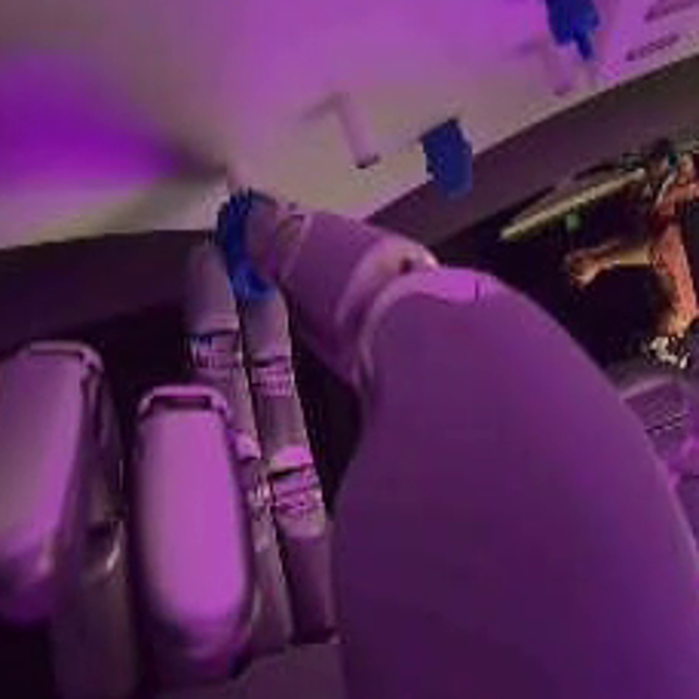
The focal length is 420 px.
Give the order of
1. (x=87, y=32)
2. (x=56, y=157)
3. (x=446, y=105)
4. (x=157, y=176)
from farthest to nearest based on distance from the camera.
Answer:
(x=446, y=105), (x=157, y=176), (x=56, y=157), (x=87, y=32)

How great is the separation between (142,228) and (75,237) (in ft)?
0.08

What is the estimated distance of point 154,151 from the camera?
0.10 m

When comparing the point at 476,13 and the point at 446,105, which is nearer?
the point at 476,13

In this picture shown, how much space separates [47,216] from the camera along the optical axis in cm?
9.4

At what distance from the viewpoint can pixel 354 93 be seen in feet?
0.38

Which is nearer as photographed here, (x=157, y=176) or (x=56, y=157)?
(x=56, y=157)

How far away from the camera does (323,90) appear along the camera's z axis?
10.9 cm

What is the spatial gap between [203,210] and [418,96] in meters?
0.08

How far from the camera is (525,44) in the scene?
121 mm

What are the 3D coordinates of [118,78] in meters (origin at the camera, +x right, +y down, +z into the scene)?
(-0.044, -0.042, 0.067)

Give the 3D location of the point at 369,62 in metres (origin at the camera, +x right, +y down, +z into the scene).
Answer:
(0.005, -0.062, 0.104)

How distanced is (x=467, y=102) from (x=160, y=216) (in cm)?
12.3

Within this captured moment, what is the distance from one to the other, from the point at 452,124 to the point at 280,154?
0.08 metres

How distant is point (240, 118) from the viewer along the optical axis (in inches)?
4.06

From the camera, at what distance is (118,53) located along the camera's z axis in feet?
0.20

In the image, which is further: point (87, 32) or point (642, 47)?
point (642, 47)

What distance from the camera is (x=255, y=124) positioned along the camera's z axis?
0.362ft

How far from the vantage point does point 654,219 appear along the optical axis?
48.99 inches

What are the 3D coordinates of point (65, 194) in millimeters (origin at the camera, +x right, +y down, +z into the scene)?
(-73, -33, 91)

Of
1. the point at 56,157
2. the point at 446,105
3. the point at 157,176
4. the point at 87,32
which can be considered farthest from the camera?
the point at 446,105

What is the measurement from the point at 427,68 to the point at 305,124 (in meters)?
0.04
